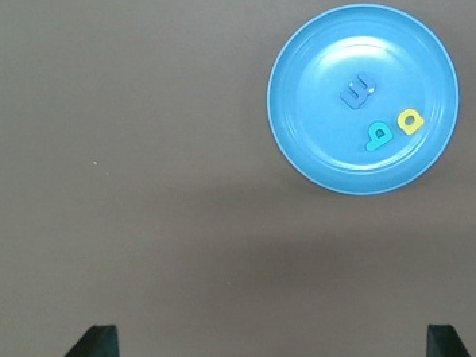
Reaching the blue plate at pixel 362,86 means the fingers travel 6.7cm right, 8.3cm up and 39.8cm forward.
